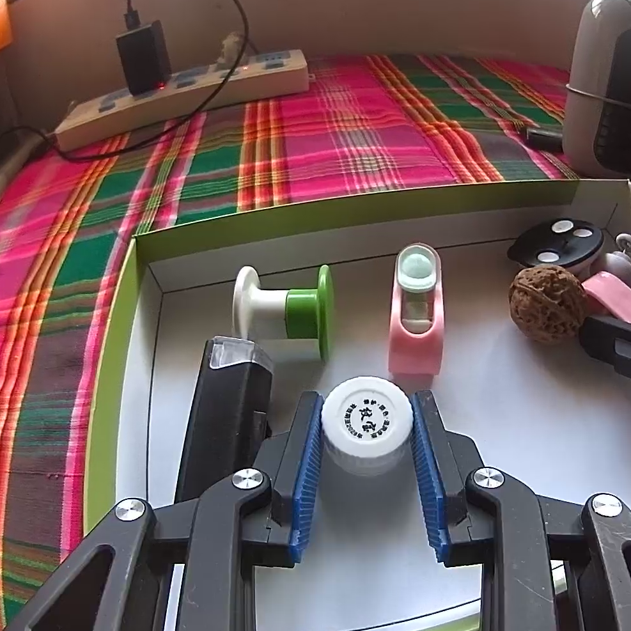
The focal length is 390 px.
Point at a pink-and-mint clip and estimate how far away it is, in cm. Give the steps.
Location: (414, 333)
Edges: (391, 308), (443, 310)
Size in pixels = √((443 - 391)² + (310 - 308)²) = 52 px
Physical size ≈ 1.7 cm
Distance = focal length × physical size / size in pixels = 390 × 1.7 / 52 = 12.8 cm
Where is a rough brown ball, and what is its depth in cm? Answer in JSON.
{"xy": [545, 296], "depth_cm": 13.1}
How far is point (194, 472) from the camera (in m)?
0.090
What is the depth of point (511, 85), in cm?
35.2
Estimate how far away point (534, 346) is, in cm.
14.6
